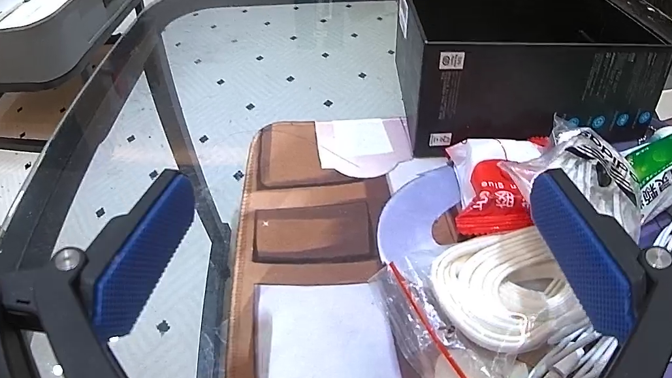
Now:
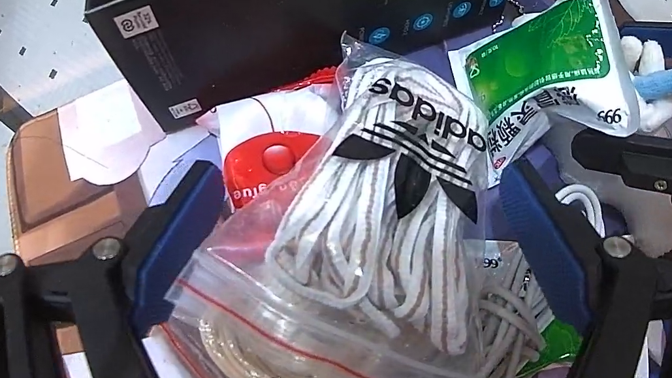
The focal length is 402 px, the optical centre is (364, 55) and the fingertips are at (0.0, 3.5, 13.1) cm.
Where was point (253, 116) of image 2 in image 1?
[494, 148]
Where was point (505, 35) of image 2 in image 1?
[650, 142]
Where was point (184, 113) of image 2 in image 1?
[437, 143]
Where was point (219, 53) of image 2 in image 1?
[482, 103]
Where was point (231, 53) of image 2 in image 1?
[489, 105]
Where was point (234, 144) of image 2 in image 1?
[482, 160]
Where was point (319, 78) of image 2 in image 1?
[534, 140]
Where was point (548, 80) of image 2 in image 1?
out of view
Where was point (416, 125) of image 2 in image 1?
[604, 156]
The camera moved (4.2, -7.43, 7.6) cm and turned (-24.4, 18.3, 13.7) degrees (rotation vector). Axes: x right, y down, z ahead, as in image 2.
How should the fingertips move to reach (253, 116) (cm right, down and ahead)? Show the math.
In image 1: (494, 148)
Lens distortion: small
Without the rotation = (494, 148) rotated by (24.4, -18.3, -13.7) degrees = (358, -43)
Shift in y = -43 - 116 = -159 px
Pixels from centre = -43 - 55 = -98 px
Depth = (focal length * move down - pixels from centre * move ahead) / shift = (402 * (-7.43) - (-98) * 7.6) / (-159) = (-2986.86 - (-744.8)) / (-159) = -2242.06 / (-159) = 14.1 cm
Right of the camera = (x - centre x) * depth / focal length = (253 - 364) * 14.1 / 402 = -3.9 cm
Down from the camera = (y - centre y) * depth / focal length = (116 - 55) * 14.1 / 402 = 2.1 cm
Offset = (right, down, depth) - fingertips = (-3.9, 2.1, 14.1) - (0.0, 3.5, 13.1) = (-3.9, -1.4, 1.0) cm
Would closing now pinch that exact spot? maybe
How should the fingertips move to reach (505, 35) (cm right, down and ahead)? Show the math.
In image 1: (650, 142)
Lens distortion: noticeable, but triangulation still works here
Without the rotation = (650, 142) rotated by (24.4, -18.3, -13.7) degrees = (484, -80)
Shift in y = -80 - 35 = -115 px
Pixels from centre = -80 - 55 = -135 px
Depth = (focal length * move down - pixels from centre * move ahead) / shift = (402 * (-7.43) - (-135) * 7.6) / (-115) = (-2986.86 - (-1026)) / (-115) = -1960.86 / (-115) = 17.1 cm
Right of the camera: about 6.2 cm
Down from the camera: about -0.9 cm
Offset = (right, down, depth) - fingertips = (6.2, -0.9, 17.1) - (0.0, 3.5, 13.1) = (6.2, -4.4, 4.0) cm
Would closing now pinch that exact spot? no
